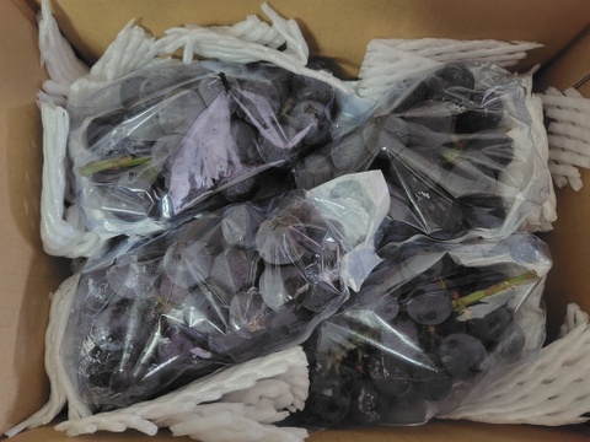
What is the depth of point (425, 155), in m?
0.255
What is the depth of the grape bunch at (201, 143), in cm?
29.6
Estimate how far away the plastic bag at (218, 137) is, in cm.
29.6
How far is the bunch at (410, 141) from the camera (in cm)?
29.6
